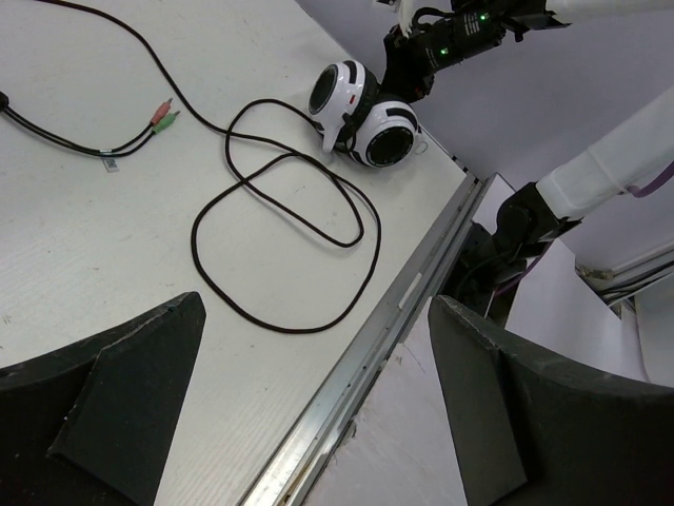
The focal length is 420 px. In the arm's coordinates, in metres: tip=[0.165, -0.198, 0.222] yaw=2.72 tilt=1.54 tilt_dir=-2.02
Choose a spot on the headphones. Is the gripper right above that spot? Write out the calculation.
Headphones: pixel (361, 121)
Spot straight below the gripper: (172, 432)
Offset right in the picture ≈ 0.129 m
Offset up in the picture ≈ 0.363 m
Picture right, in the arm's axes = (cos(yaw), sin(yaw)) = (cos(2.72), sin(2.72)) = (-0.912, 0.409)
Picture up, in the arm's axes = (-sin(yaw), cos(yaw)) = (-0.409, -0.912)
Move = offset right * picture right + offset up * picture up = 0.129 * (-0.912, 0.409) + 0.363 * (-0.409, -0.912) = (-0.266, -0.278) m
Goal = tip + move = (0.165, -0.198) + (-0.266, -0.278) = (-0.101, -0.476) m
Distance to move = sqrt((-0.266)^2 + (-0.278)^2) = 0.385 m
Lined up (within 0.02 m)? 0.385 >= 0.02, so no
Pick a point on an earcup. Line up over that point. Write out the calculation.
Earcup: pixel (371, 90)
Spot straight below the gripper: (172, 432)
Offset right in the picture ≈ 0.123 m
Offset up in the picture ≈ 0.387 m
Picture right, in the arm's axes = (cos(yaw), sin(yaw)) = (cos(2.72), sin(2.72)) = (-0.912, 0.409)
Picture up, in the arm's axes = (-sin(yaw), cos(yaw)) = (-0.409, -0.912)
Move = offset right * picture right + offset up * picture up = 0.123 * (-0.912, 0.409) + 0.387 * (-0.409, -0.912) = (-0.270, -0.303) m
Goal = tip + move = (0.165, -0.198) + (-0.270, -0.303) = (-0.105, -0.501) m
Distance to move = sqrt((-0.270)^2 + (-0.303)^2) = 0.406 m
Lined up before moving (within 0.02 m)? 0.406 >= 0.02, so no
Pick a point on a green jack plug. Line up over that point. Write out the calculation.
Green jack plug: pixel (170, 118)
Spot straight below the gripper: (172, 432)
Offset right in the picture ≈ -0.075 m
Offset up in the picture ≈ 0.299 m
Picture right, in the arm's axes = (cos(yaw), sin(yaw)) = (cos(2.72), sin(2.72)) = (-0.912, 0.409)
Picture up, in the arm's axes = (-sin(yaw), cos(yaw)) = (-0.409, -0.912)
Move = offset right * picture right + offset up * picture up = -0.075 * (-0.912, 0.409) + 0.299 * (-0.409, -0.912) = (-0.054, -0.303) m
Goal = tip + move = (0.165, -0.198) + (-0.054, -0.303) = (0.111, -0.501) m
Distance to move = sqrt((-0.054)^2 + (-0.303)^2) = 0.308 m
Lined up before moving (within 0.02 m)? 0.308 >= 0.02, so no
